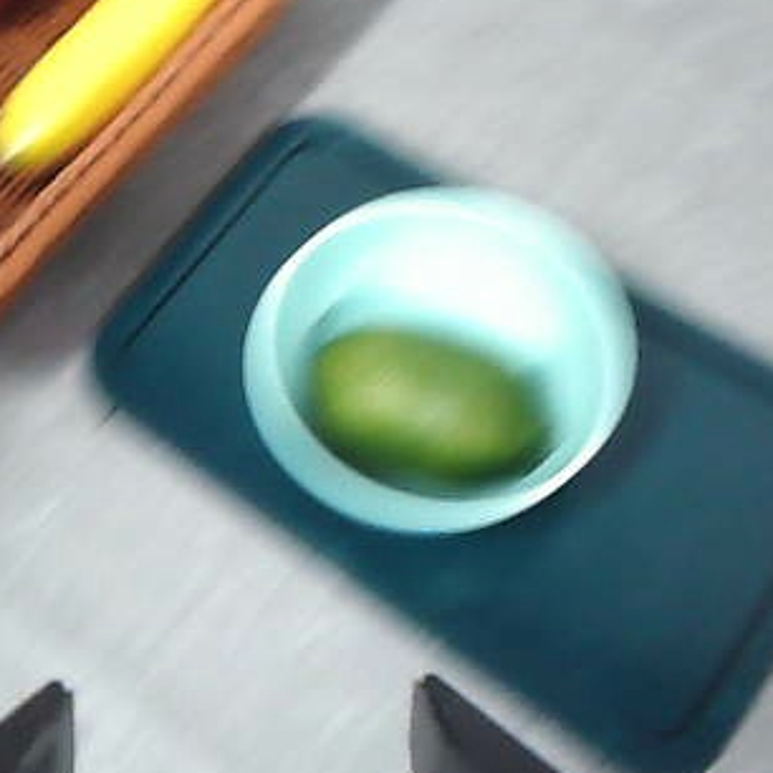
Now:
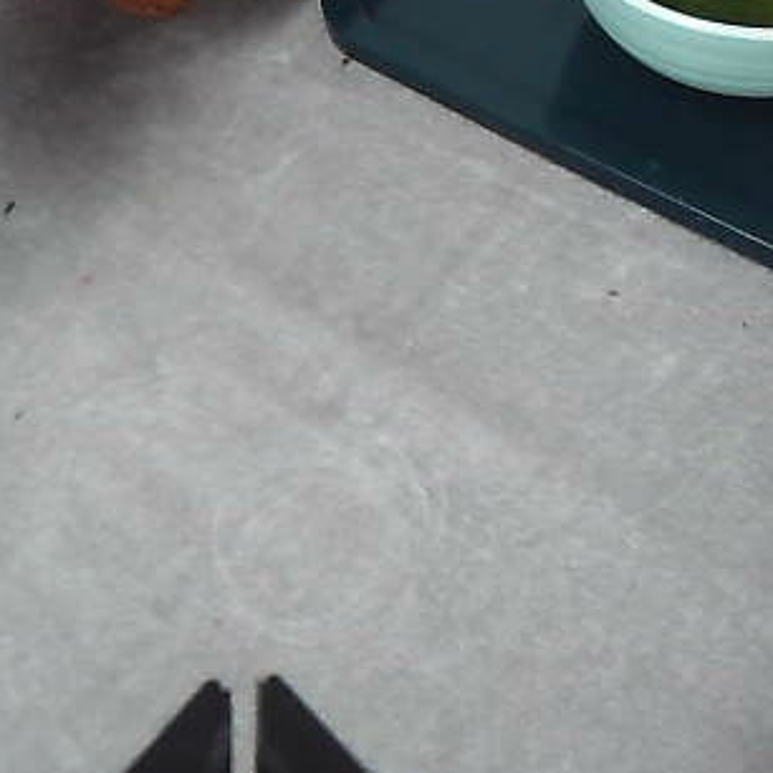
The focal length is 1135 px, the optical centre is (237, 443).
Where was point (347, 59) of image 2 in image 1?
[107, 418]
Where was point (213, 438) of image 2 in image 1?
out of view
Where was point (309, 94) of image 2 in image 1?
[72, 447]
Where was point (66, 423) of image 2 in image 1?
out of view
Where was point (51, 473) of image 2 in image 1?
out of view
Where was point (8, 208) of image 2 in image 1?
out of view
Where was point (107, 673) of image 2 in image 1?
out of view
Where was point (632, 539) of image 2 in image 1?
out of view
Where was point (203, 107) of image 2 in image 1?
out of view
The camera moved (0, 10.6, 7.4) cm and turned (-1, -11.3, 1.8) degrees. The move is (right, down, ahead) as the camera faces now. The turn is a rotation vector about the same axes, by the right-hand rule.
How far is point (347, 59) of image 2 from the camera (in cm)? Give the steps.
Same point in image 1: (107, 418)
Lens distortion: small
With the camera's turn undone = (107, 418) rotated by (1, 11.3, -1.8) degrees = (331, 399)
Disparity in y = 399 - 59 = 340 px
Pixels from centre = 399 - 443 = -44 px
Depth = (focal length * move down - pixels from centre * move ahead) / disparity = (1135 * 10.6 - (-44) * 7.4) / 340 = (12031 - (-325.6)) / 340 = 12356.6 / 340 = 36.3 cm
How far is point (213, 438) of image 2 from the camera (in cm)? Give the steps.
Same point in image 1: out of view, so can't triangulate
Depth ~ 33.3 cm
